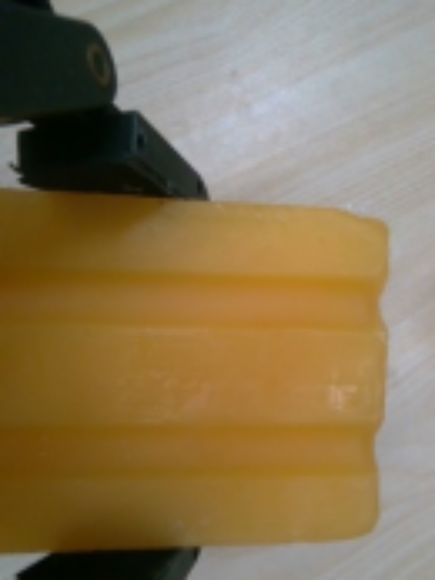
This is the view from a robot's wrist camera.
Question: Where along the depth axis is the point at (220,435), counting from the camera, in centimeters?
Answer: 7.3 cm.

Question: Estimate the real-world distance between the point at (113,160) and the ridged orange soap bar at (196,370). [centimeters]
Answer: 3.9 cm.

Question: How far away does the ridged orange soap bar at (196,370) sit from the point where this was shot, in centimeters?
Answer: 7.3 cm.

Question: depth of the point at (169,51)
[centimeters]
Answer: 13.8 cm.

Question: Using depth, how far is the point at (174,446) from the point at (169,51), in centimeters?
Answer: 12.7 cm.

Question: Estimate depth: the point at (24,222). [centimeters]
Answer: 7.3 cm.

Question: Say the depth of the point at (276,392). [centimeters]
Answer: 7.4 cm.

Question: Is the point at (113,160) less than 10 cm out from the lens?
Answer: Yes.

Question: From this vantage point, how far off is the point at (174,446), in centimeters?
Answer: 7.2 cm.

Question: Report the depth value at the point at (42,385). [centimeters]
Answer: 6.9 cm.

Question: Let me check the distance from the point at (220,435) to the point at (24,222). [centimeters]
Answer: 5.4 cm.

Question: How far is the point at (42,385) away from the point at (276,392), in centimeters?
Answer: 4.3 cm.

